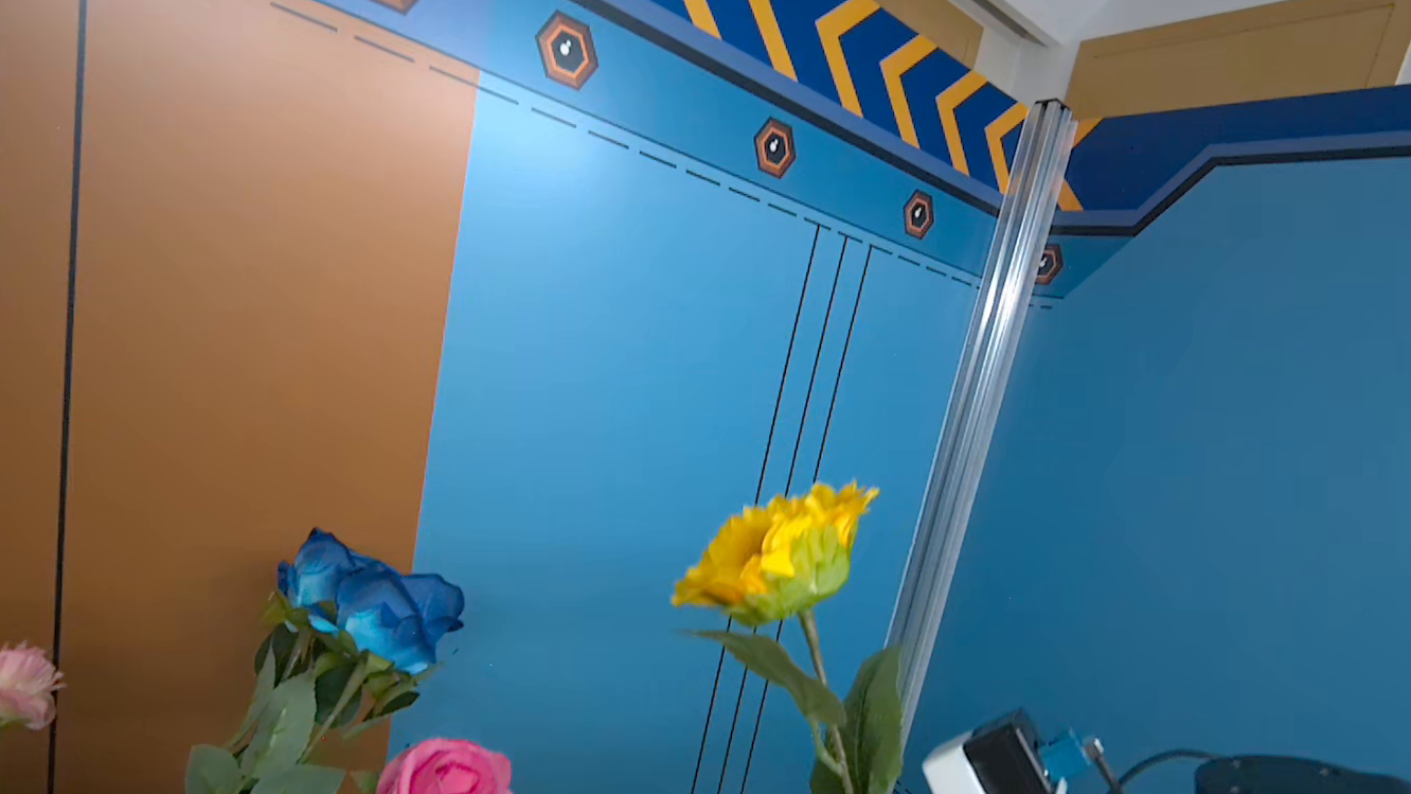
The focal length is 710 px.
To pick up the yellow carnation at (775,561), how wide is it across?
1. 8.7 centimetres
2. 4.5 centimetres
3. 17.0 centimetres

2

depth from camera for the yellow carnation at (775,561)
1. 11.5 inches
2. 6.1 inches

1

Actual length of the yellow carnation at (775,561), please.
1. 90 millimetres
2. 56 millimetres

1

